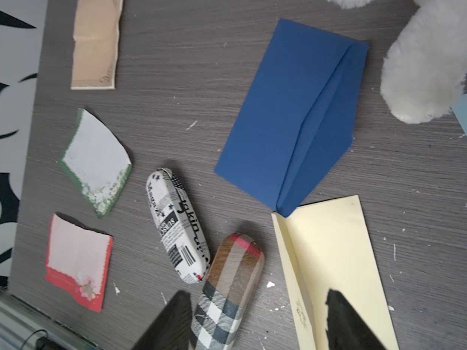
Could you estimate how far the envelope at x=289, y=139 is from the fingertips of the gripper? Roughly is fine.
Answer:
Roughly 10 inches.
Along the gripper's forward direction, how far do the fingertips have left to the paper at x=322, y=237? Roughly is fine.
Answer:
Roughly 7 inches.
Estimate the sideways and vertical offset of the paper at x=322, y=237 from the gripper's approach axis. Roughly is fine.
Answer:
3 inches to the right, then 5 inches down.
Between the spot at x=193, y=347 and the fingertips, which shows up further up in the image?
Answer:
The fingertips.
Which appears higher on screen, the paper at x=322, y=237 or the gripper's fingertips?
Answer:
The paper at x=322, y=237.
